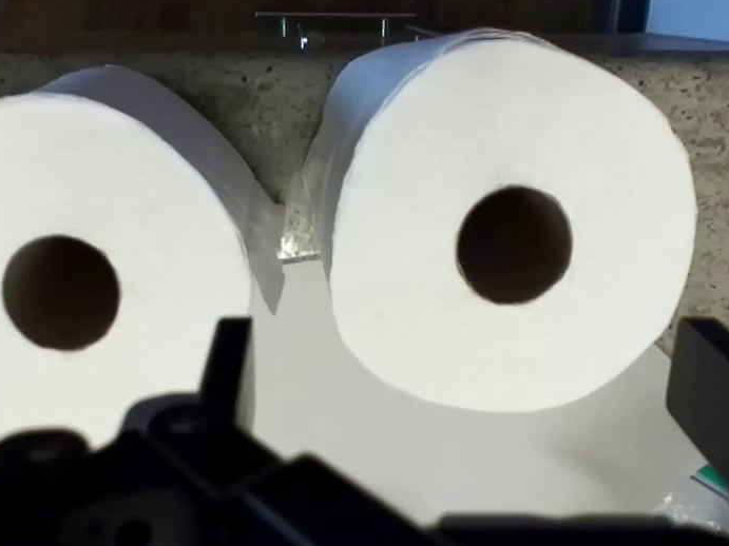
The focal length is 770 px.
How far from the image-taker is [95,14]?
1152 mm

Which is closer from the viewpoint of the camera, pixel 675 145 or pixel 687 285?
pixel 675 145

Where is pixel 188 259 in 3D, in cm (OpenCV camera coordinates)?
(-6.0, -0.5, 26.1)

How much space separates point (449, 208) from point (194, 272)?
0.09 m

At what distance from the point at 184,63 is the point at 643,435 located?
12.94 inches

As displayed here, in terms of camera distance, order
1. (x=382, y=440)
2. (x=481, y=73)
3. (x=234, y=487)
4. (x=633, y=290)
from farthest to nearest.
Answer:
(x=382, y=440)
(x=633, y=290)
(x=481, y=73)
(x=234, y=487)

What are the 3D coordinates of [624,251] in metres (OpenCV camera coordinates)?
(0.091, -0.008, 0.279)

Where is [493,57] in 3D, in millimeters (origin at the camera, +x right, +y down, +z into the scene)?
(41, -69, 249)

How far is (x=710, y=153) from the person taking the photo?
393 mm

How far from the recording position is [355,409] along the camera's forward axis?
0.44 m

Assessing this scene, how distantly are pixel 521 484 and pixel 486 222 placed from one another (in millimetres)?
233

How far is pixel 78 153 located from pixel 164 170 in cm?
2.8

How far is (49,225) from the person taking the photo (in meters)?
0.25

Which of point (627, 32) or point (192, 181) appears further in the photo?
point (627, 32)

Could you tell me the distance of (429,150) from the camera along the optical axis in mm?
257

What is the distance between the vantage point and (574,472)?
471mm

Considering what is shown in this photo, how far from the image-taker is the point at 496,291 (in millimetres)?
286

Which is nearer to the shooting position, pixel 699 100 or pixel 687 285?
pixel 699 100

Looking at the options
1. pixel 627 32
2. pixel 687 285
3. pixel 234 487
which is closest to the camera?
pixel 234 487

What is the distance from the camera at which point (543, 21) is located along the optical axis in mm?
1220

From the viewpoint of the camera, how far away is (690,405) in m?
0.16

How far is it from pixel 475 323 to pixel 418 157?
6.6cm

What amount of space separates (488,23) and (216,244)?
1053 millimetres
